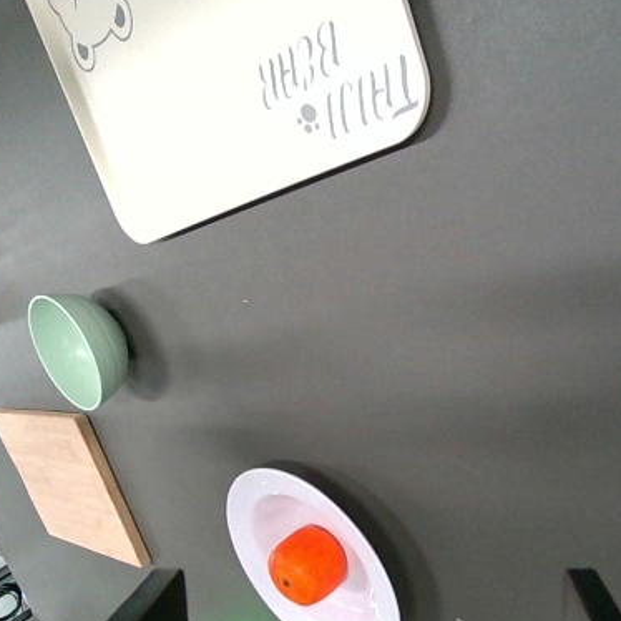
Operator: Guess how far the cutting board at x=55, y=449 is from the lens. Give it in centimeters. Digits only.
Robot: 93.8
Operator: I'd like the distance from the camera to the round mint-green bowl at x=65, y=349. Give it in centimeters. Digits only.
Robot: 72.6
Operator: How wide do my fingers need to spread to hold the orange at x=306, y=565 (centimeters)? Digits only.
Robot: 6.9
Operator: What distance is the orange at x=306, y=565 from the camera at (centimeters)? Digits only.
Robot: 57.2
